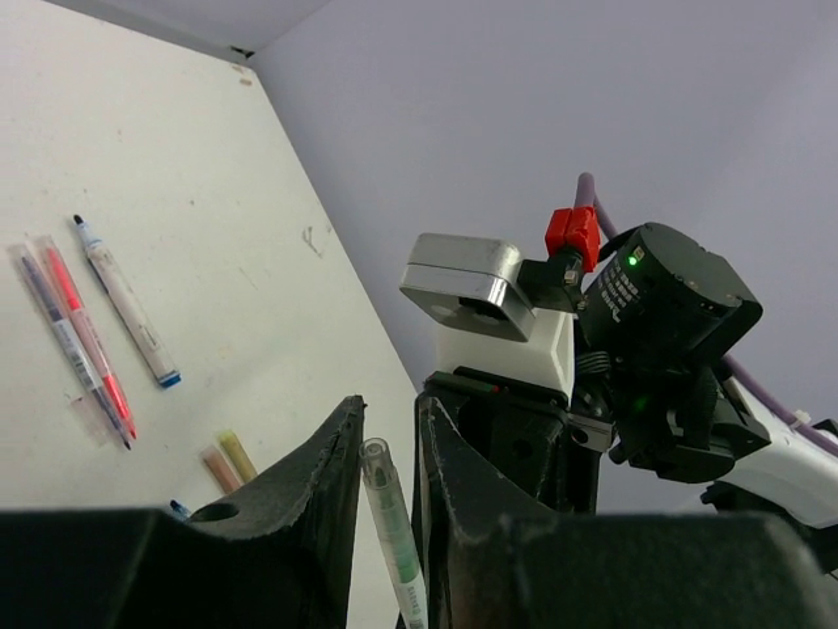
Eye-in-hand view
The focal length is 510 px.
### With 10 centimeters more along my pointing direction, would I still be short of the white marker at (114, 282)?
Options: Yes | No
Yes

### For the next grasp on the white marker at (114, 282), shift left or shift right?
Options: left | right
left

